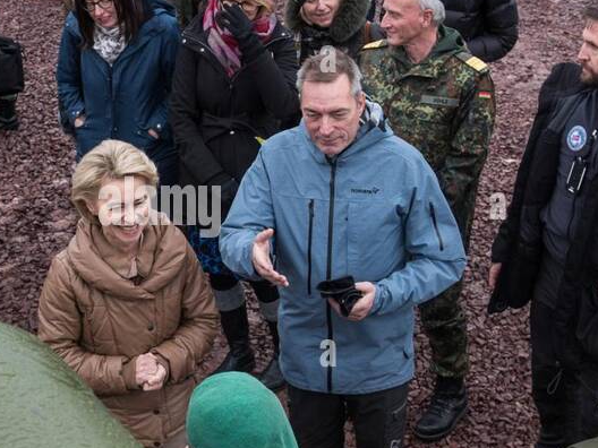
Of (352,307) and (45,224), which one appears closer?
(352,307)

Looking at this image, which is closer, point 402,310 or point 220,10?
point 402,310

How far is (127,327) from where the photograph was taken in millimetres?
4587

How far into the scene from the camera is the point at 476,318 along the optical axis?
23.4 ft

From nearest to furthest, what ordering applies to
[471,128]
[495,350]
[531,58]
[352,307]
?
[352,307] → [471,128] → [495,350] → [531,58]

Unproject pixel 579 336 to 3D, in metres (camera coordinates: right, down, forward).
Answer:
(1.24, 0.51, 5.16)

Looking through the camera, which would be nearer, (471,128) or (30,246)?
(471,128)

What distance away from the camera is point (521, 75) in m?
10.1

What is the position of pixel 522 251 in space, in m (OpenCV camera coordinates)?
(1.05, 0.14, 5.45)

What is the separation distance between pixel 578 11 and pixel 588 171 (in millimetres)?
6806

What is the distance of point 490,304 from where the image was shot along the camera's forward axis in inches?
225

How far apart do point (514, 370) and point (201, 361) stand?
2514 mm

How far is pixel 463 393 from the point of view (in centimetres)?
624

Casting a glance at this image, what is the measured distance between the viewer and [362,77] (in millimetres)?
5893

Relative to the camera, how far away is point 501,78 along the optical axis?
394 inches

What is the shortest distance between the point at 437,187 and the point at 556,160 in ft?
2.79

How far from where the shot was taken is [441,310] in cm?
596

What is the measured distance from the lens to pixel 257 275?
4514 millimetres

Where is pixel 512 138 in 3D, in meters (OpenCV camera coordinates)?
(1.65, -0.66, 9.01)

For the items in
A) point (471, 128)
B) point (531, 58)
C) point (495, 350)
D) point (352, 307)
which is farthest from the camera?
point (531, 58)

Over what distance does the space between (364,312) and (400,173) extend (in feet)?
1.93

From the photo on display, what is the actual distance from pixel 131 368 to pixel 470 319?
311 cm

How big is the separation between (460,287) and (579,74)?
4.16 ft
